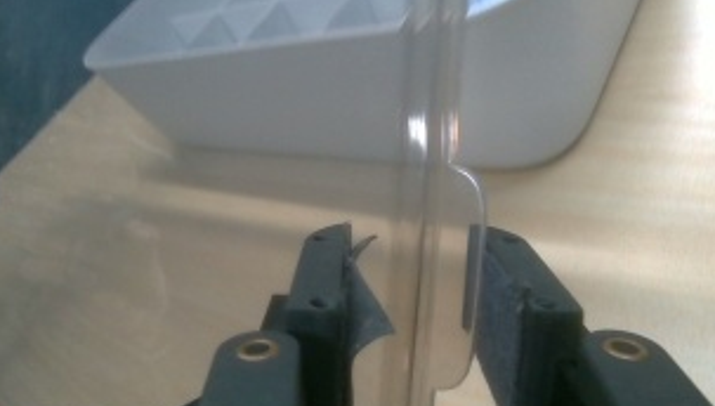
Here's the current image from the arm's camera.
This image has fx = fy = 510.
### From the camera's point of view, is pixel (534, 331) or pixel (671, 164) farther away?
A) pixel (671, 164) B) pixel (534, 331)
A

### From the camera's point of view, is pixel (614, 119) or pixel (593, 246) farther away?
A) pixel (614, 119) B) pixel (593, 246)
A

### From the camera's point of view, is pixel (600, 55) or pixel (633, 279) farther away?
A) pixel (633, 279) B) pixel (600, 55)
B

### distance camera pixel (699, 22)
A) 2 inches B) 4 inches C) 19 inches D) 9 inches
D

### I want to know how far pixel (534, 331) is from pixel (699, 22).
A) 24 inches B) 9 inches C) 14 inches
B

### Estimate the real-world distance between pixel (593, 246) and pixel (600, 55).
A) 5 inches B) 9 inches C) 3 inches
C

